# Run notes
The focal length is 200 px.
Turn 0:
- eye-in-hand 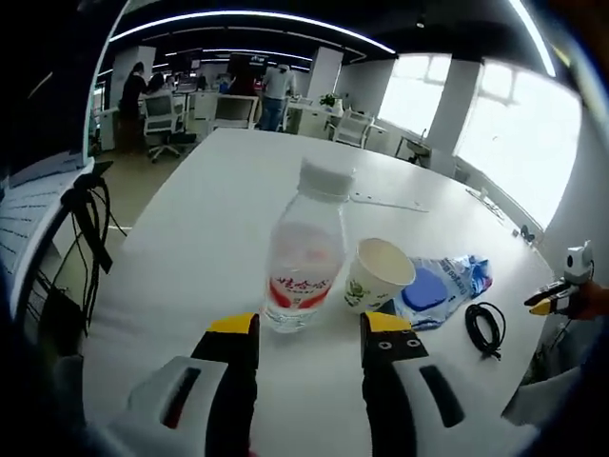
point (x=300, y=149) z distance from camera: 74 cm.
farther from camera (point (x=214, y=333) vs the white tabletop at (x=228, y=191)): The white tabletop at (x=228, y=191).
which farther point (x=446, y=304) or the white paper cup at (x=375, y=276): Point (x=446, y=304).
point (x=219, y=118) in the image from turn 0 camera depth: 167 cm.
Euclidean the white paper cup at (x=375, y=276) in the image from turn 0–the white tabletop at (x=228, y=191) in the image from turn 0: 33 cm.
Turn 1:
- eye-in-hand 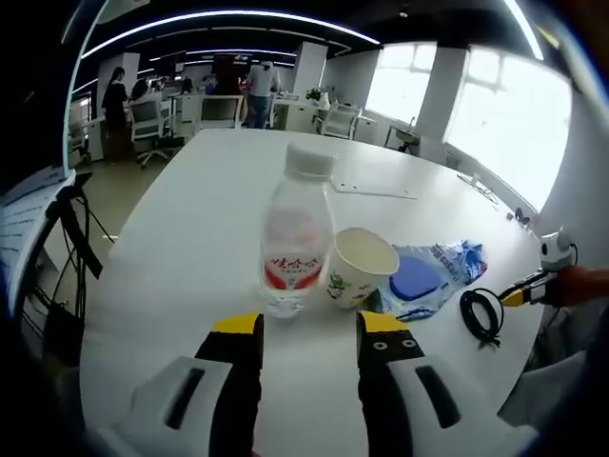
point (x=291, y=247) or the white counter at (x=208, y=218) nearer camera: Point (x=291, y=247).
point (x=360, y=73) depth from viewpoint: 395 cm.
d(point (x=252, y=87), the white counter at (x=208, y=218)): 261 cm.
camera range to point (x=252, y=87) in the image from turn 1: 210 cm.
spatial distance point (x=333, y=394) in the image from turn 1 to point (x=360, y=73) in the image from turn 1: 573 cm.
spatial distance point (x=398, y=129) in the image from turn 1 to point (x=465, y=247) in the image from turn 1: 299 cm.
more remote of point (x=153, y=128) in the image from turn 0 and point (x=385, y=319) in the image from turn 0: Point (x=153, y=128) in the image from turn 0.
